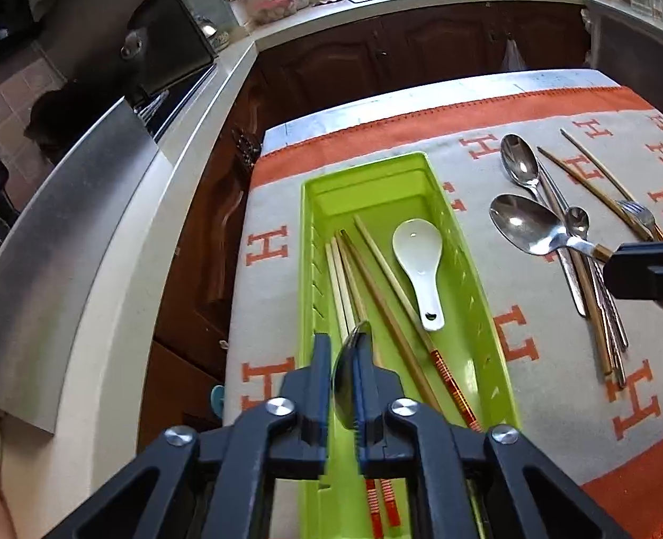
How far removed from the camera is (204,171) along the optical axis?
383 millimetres

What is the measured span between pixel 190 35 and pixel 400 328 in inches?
32.21

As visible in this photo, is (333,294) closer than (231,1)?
Yes

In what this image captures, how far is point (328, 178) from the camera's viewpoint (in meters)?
0.294

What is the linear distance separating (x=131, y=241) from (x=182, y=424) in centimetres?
16.5

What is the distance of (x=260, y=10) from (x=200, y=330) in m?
1.128

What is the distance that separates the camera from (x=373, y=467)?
0.066m

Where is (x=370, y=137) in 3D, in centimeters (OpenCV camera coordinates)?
(5.1, -17.0, 39.4)

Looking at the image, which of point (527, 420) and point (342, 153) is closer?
point (527, 420)

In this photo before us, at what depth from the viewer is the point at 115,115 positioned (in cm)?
27.6

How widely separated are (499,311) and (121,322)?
0.268 m

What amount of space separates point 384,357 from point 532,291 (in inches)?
4.88

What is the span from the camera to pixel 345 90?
0.844 metres

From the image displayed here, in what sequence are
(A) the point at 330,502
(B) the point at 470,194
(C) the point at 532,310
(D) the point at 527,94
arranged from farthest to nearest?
(D) the point at 527,94
(B) the point at 470,194
(C) the point at 532,310
(A) the point at 330,502

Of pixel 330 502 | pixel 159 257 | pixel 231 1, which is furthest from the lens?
pixel 231 1

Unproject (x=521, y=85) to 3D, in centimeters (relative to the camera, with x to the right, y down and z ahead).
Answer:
(30.8, -29.7, 39.9)

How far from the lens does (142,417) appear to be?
0.663ft

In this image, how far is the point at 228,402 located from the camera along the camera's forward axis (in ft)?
0.772

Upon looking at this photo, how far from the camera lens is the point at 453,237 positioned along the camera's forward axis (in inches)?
8.75

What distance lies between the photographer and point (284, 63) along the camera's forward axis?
2.521ft

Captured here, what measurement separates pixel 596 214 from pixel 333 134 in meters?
0.342

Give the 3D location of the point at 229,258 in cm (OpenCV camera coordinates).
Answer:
(-13.6, -1.4, 41.7)

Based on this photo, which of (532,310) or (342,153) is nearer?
(532,310)
